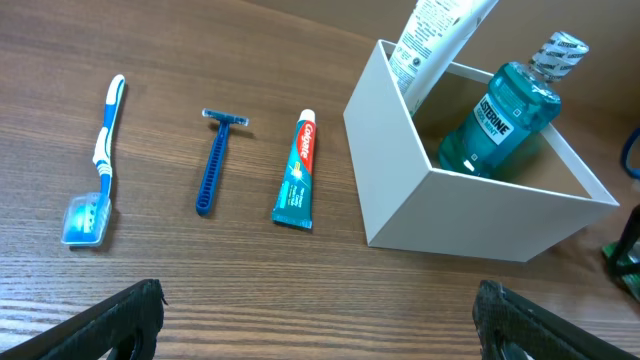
Is the box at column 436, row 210 leftwards compared to the claw? Yes or no?
No.
fingers to the bottle at column 518, row 106 how far
Approximately 302 millimeters.
How far does the hand need to go straight ahead to be even with the box?
Approximately 143 millimeters.
